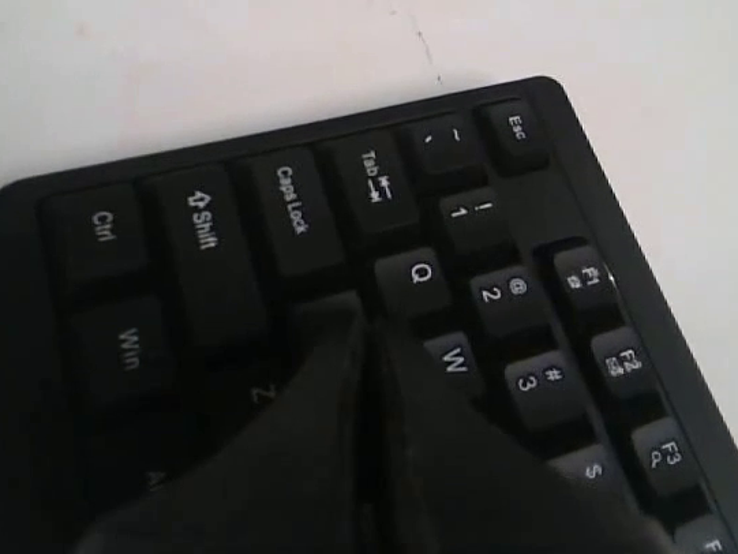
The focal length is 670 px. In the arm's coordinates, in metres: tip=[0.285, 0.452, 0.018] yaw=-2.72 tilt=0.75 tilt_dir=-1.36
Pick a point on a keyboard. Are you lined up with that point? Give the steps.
Keyboard: at (134, 285)
Going straight down, the gripper lands at: (332, 411)
Error right in the picture ~ -0.042 m
Error up in the picture ~ 0.020 m
Picture right, in the arm's axes = (cos(yaw), sin(yaw)) = (cos(-2.72), sin(-2.72)) = (-0.912, -0.409)
Picture up, in the arm's axes = (-sin(yaw), cos(yaw)) = (0.409, -0.912)
Move = error right * picture right + error up * picture up = -0.042 * (-0.912, -0.409) + 0.020 * (0.409, -0.912) = (0.046, -0.001) m
New position = tip + move = (0.285, 0.452) + (0.046, -0.001) = (0.331, 0.451) m
Distance to move = sqrt(0.046**2 + (-0.001)**2) = 0.046 m
Lined up (within 0.02 m)? 0.046 >= 0.02, so no
